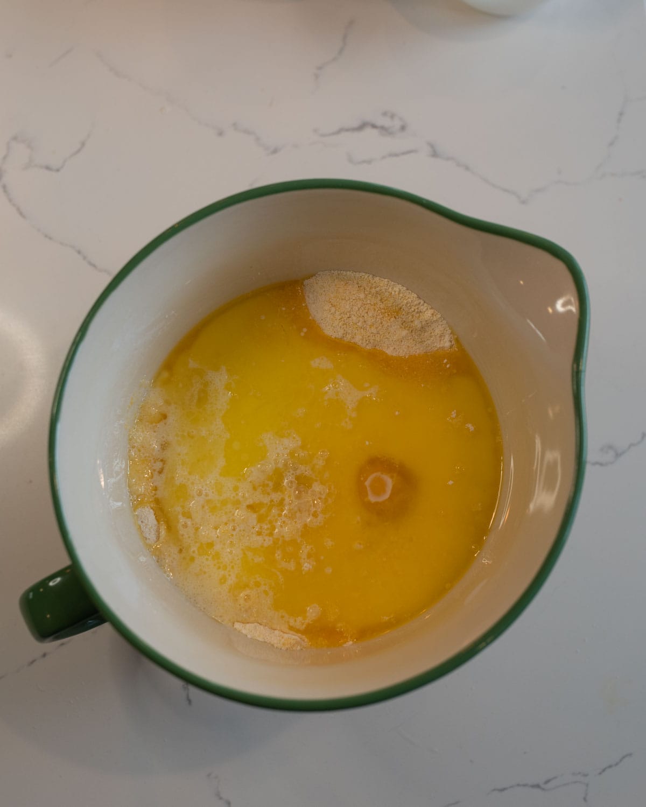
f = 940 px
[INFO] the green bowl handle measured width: 1.2in
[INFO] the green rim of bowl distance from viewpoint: 14.7in
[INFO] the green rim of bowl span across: 8.2in
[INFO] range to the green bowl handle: 14.6in
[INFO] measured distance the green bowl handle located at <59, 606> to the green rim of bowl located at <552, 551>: 7.7in
